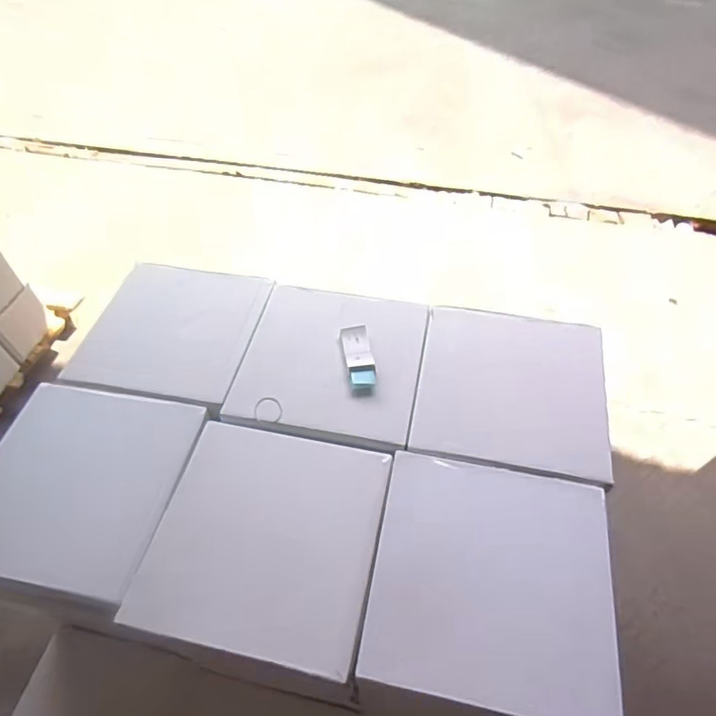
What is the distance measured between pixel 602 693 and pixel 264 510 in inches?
19.80

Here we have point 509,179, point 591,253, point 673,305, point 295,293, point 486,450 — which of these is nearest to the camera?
point 486,450

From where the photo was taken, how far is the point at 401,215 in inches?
87.98

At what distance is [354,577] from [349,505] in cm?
10.4

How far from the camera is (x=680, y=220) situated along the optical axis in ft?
7.200

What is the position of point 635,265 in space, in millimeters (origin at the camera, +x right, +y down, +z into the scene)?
(1086, -361, 2017)

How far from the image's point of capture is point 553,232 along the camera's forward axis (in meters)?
2.080

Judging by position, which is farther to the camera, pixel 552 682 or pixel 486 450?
pixel 486 450

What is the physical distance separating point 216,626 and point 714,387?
1616mm

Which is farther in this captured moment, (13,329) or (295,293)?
(13,329)

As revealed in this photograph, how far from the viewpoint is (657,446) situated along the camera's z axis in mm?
1464

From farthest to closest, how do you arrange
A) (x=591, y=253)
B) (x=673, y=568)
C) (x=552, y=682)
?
1. (x=591, y=253)
2. (x=673, y=568)
3. (x=552, y=682)

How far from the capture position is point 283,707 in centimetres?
97.3

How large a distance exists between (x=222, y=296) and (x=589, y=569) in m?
0.803

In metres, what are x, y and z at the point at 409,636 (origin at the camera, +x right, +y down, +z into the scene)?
(0.069, 0.371, 0.686)

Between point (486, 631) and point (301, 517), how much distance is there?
0.306m

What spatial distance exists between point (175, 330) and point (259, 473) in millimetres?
365

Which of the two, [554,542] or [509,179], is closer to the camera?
[554,542]

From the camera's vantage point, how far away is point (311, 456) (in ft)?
2.722

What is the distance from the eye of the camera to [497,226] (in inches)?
83.27

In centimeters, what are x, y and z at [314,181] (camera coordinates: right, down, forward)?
(-19.1, -78.0, 227.7)

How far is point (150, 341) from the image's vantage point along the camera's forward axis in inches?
39.07

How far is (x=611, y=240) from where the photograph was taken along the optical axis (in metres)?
2.076
